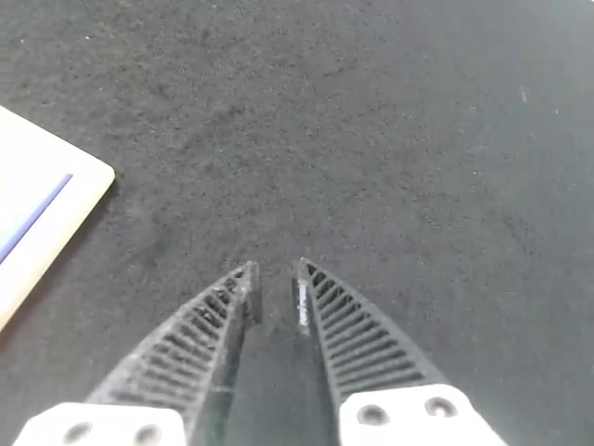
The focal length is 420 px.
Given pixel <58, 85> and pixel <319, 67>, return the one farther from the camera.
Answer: Pixel <319, 67>
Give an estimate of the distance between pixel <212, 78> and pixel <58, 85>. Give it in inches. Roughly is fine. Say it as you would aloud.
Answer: Three inches
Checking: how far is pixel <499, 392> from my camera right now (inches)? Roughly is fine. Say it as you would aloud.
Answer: Seven inches
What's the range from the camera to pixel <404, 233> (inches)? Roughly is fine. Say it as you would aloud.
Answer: Eight inches
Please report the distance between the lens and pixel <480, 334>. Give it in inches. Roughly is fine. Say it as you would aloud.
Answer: Eight inches
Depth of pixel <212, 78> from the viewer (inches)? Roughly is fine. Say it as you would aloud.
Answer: Eight inches
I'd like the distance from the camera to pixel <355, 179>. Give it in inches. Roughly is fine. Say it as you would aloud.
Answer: Eight inches
